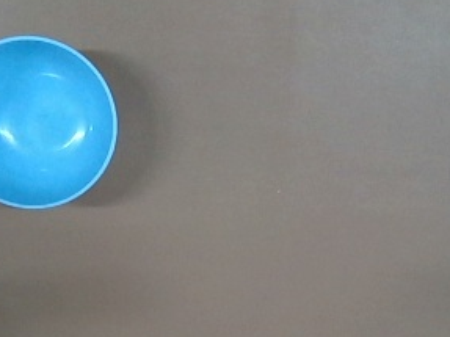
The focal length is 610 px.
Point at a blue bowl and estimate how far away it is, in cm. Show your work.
Pixel: (32, 110)
Endpoints: (30, 36), (30, 207)
Apparent span = 207 - 36 = 171 px
Physical span ≈ 13.5 cm
Depth = focal length * physical span / apparent span = 610 * 13.5 / 171 = 48.2 cm
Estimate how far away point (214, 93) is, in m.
0.53
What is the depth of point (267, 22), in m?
0.52
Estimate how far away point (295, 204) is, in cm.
54.5
